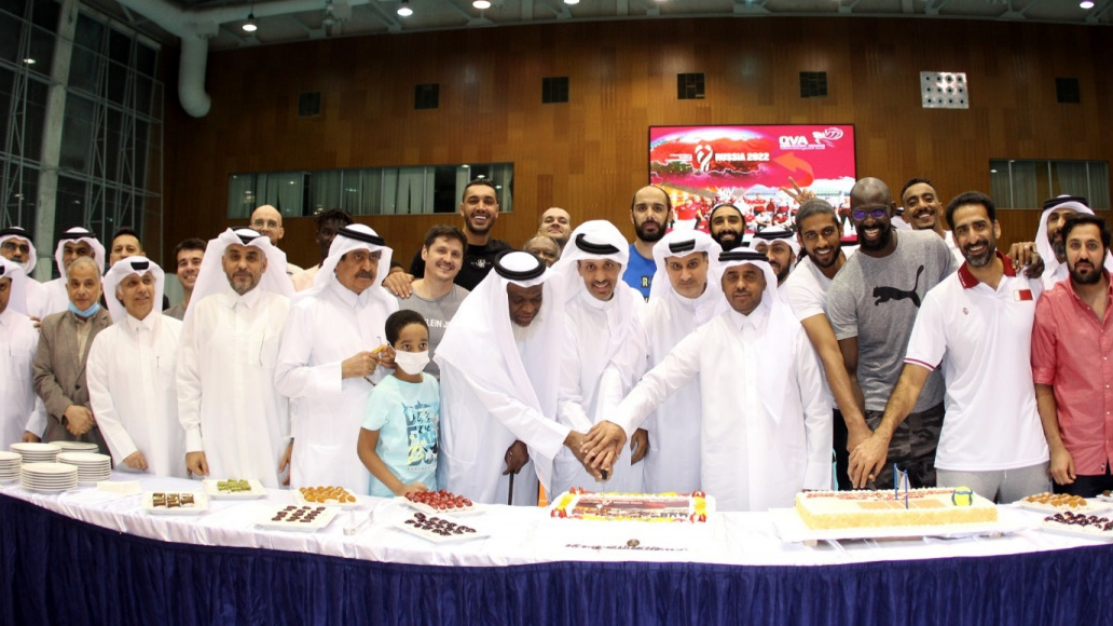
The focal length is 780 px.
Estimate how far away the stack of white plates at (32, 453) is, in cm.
347.7
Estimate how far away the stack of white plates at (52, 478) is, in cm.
315.2
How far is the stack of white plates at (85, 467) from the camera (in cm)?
330.3
